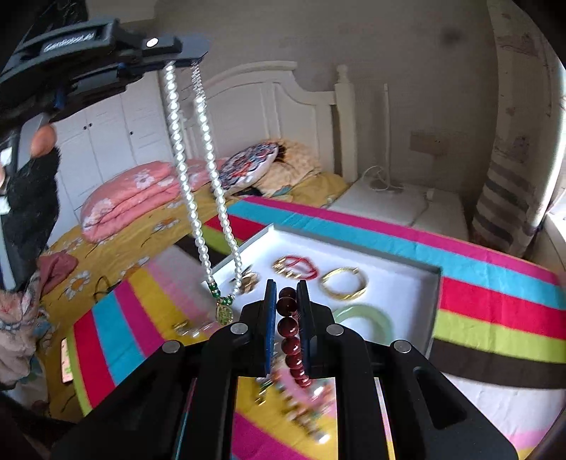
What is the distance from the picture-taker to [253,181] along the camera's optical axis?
90.8 centimetres

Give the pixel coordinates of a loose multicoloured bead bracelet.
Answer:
[301,403]

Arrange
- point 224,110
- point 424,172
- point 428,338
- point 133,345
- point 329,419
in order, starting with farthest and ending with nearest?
point 224,110 > point 424,172 > point 133,345 > point 428,338 > point 329,419

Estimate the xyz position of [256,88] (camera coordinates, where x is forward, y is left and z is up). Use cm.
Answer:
(106.2, 16.3, 85.0)

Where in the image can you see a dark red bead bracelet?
[290, 327]

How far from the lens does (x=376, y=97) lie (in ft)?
2.559

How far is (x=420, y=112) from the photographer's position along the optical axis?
2.295ft

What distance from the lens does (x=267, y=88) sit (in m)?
1.024

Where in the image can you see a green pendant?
(225, 313)

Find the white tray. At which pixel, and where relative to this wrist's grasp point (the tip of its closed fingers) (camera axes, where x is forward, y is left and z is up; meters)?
(407, 283), offset (0.131, -0.167, -0.031)

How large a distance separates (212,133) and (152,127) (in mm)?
938

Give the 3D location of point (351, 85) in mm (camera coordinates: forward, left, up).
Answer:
(788, -303, 675)

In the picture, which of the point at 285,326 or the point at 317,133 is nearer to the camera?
the point at 285,326

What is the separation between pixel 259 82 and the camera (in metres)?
1.028

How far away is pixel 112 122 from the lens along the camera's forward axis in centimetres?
140.5

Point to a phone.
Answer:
(66, 361)

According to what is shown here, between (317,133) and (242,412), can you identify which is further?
(317,133)

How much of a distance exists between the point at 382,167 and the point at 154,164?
1.318 m

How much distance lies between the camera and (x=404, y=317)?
8.63 inches

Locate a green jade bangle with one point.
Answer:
(368, 315)

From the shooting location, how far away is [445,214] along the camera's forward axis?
63.7 centimetres

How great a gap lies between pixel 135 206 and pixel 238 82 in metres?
0.974

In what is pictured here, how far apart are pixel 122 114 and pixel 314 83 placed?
6.138 feet
